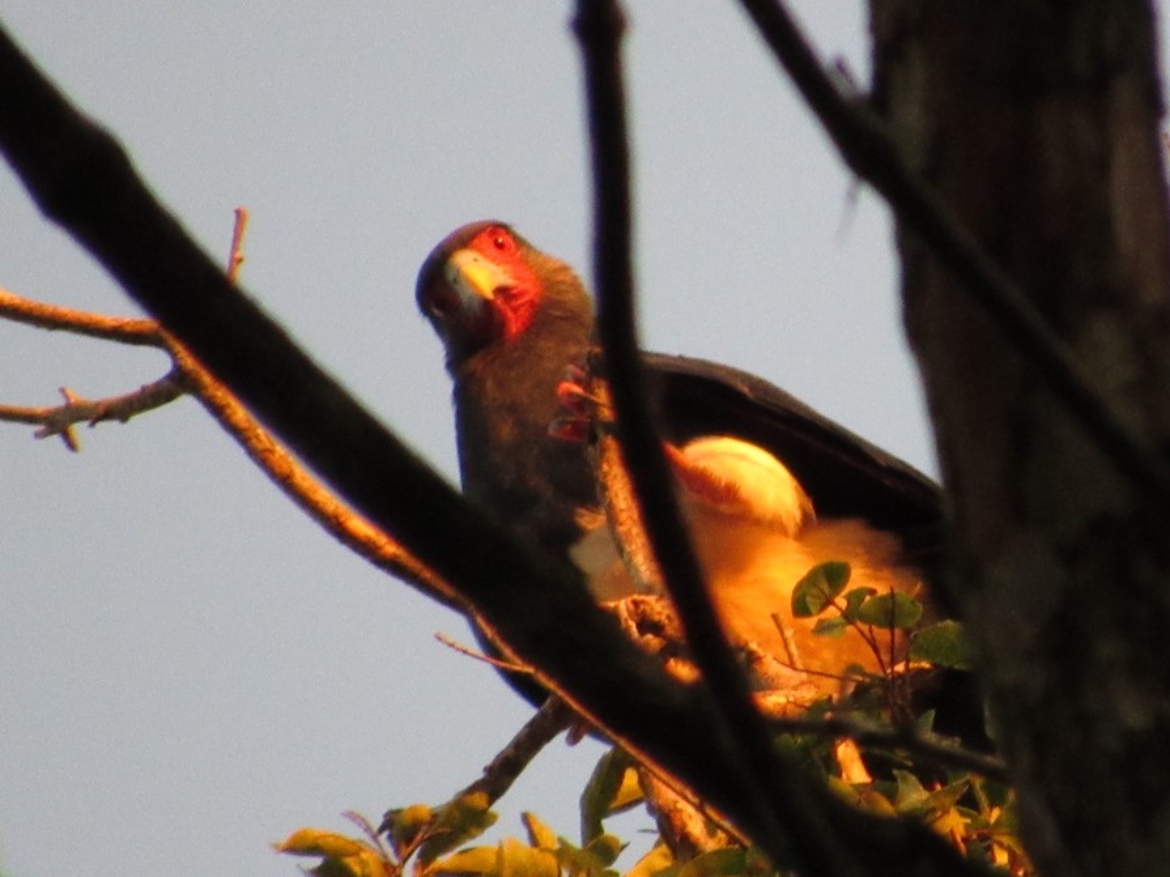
The bird is approximately 0.18 m in width.
Seen from the camera, the bird lies at a depth of 1.93 m.
A string stretched from the bird at (713, 450) to the thin twig at (523, 750) would measure 0.43 m.
The distance from the camera to the thin twig at (523, 750) is 1.54 m.
